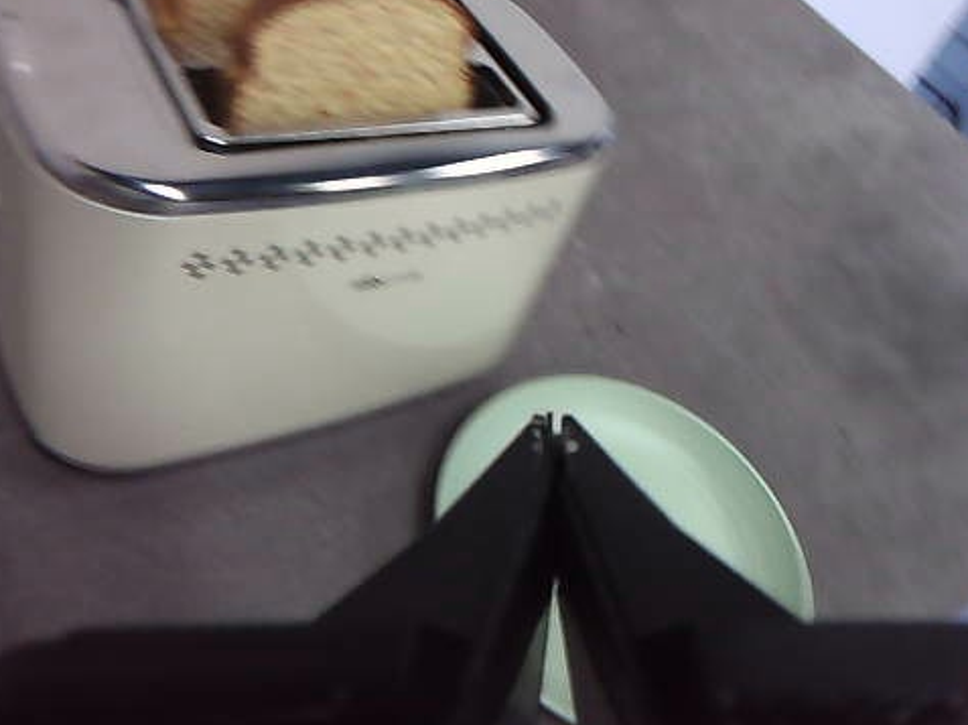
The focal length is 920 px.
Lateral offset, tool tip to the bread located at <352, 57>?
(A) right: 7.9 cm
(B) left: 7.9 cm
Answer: (B)
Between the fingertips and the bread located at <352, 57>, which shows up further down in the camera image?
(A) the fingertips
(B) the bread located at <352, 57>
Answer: (A)
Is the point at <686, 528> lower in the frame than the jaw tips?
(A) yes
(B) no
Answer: (A)
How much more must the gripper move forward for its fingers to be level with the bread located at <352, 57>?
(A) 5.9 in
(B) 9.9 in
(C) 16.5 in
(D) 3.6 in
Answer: (B)
